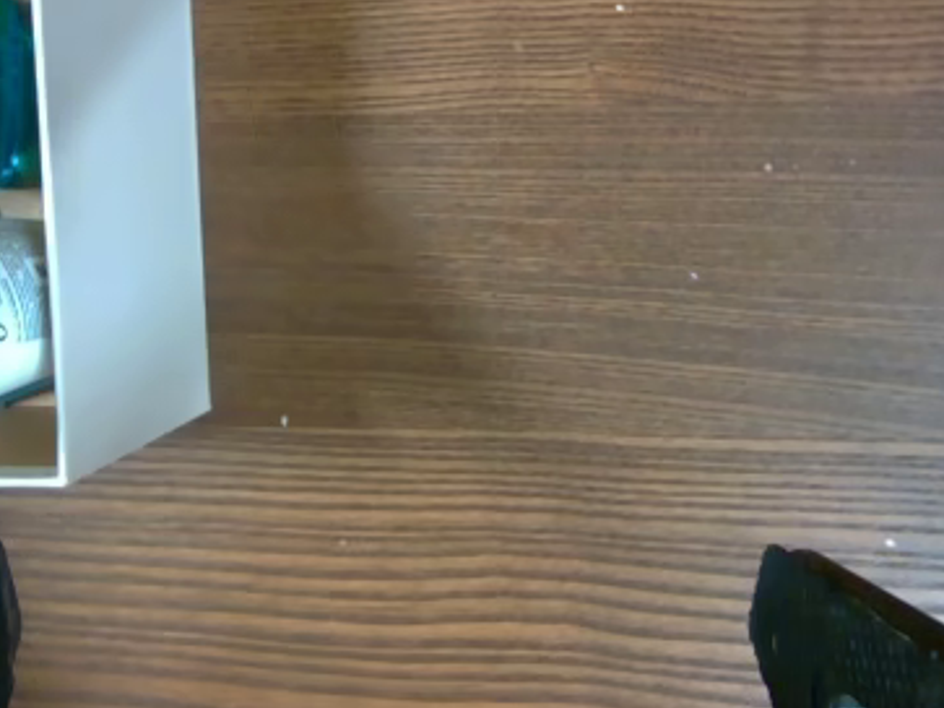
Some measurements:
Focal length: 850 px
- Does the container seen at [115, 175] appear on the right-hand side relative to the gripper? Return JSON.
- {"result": false}
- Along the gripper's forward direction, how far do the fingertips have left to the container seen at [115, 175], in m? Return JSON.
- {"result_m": 0.175}
